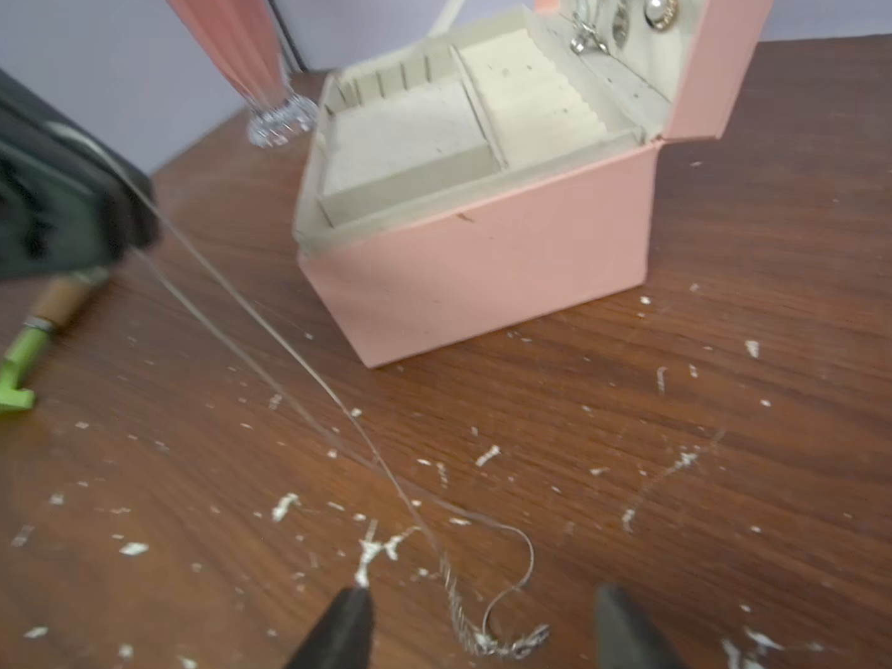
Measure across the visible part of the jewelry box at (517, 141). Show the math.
Physical span ≈ 21.6 cm
Edge pixels: (297, 208), (743, 74)
Apparent span = √((743 − 297)² + (208 − 74)²) = 466 px
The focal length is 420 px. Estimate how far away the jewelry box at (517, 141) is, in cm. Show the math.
Distance = focal length × physical span ÷ apparent span = 420 × 21.6 ÷ 466 = 19.5 cm
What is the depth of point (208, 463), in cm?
24.7
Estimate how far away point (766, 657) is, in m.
0.144
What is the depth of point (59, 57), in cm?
50.5
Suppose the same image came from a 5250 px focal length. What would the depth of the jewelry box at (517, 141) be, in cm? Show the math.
Distance = focal length × physical span ÷ apparent span = 5250 × 21.6 ÷ 466 = 243.3 cm
